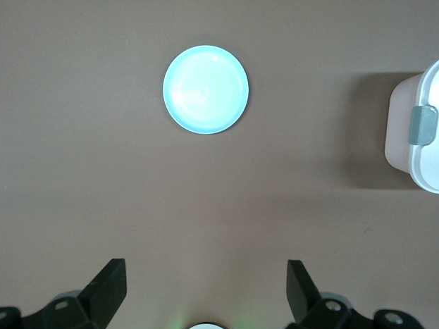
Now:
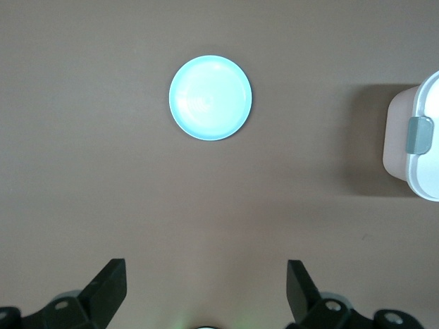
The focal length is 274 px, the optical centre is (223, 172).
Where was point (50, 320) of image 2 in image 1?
on the gripper
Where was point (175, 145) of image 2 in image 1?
[171, 139]
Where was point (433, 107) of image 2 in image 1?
[437, 96]
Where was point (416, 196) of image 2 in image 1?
[420, 189]
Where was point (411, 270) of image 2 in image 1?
[414, 264]
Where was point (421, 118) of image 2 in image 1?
[425, 107]
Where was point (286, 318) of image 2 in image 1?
[286, 317]
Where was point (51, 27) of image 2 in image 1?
[39, 18]
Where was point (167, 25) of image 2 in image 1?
[159, 15]
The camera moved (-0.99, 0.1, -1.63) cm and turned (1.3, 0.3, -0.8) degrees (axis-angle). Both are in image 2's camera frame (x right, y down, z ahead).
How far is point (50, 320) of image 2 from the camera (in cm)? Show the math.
Match in image 1: it moves with the camera, so can't triangulate
Depth ≈ 9.5 cm
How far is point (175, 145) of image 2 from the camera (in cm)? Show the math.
Match in image 1: (171, 139)
Lens distortion: small
Corrected for the turn = (171, 139) rotated by (-1.3, -0.3, 0.8) degrees = (170, 145)
Shift in x = 170 - 175 = -5 px, too small to triangulate
Depth ≈ 64.5 cm
